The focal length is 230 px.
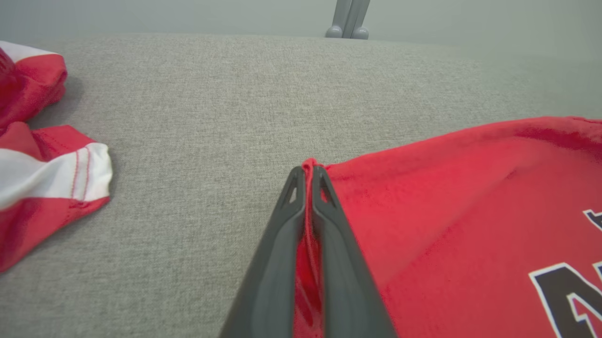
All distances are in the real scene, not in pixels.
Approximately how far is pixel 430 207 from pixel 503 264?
5.2 centimetres

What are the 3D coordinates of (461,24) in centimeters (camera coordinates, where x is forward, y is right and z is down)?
(55.0, 39.9, -34.1)

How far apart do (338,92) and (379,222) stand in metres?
0.12

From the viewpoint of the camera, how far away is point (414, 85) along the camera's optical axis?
0.21m

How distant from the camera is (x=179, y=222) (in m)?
0.12

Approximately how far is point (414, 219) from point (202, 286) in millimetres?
118

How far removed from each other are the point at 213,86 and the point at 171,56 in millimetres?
61

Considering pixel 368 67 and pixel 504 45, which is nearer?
pixel 368 67

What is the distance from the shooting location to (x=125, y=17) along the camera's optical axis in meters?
0.44

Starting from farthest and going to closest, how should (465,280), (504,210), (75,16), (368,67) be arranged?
1. (75,16)
2. (368,67)
3. (504,210)
4. (465,280)

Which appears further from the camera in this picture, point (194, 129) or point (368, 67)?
point (368, 67)

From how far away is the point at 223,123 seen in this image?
0.16 m

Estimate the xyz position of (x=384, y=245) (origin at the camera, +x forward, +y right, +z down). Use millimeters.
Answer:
(123, 45, 46)

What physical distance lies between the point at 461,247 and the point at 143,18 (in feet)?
2.04

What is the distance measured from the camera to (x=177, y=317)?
0.10 m

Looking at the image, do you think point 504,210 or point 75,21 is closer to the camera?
point 504,210

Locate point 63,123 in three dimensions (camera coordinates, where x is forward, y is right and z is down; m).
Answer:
(0.148, -0.159, -0.026)

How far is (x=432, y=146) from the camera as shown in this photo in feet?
0.52

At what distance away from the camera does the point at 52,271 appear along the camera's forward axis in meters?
0.10

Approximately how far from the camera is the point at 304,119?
0.562 feet

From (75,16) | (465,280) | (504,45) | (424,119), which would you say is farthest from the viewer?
(504,45)

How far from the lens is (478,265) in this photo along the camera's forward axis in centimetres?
12.6

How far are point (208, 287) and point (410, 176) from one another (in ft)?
0.43
